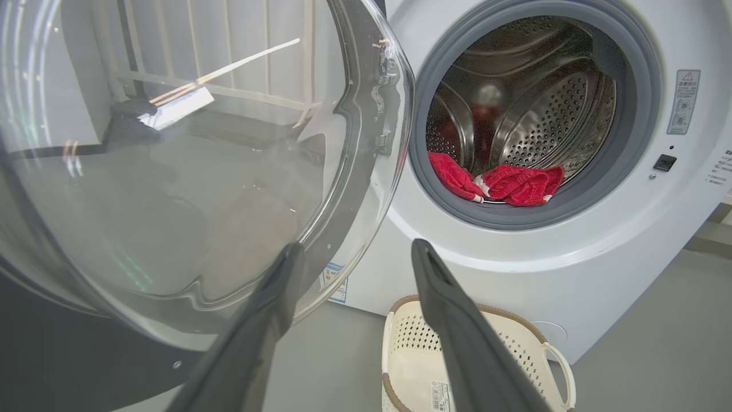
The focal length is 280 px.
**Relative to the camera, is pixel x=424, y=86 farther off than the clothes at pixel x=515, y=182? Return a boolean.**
false

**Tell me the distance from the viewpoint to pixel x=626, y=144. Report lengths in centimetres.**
about 34.8 cm

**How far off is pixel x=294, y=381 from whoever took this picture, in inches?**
about 19.0 in

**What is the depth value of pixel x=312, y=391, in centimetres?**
about 47.3 cm

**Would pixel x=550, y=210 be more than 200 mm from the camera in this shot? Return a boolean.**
true

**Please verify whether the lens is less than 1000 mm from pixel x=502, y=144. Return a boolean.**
true

